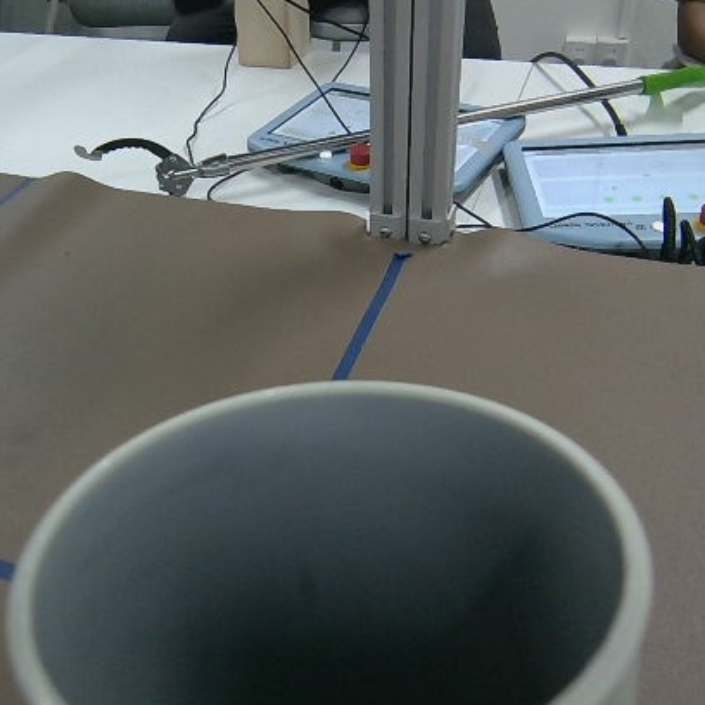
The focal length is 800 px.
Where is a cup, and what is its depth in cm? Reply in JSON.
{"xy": [339, 558], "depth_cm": 15.4}
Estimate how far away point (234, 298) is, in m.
0.616
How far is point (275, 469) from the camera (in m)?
0.146
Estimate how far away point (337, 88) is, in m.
1.125
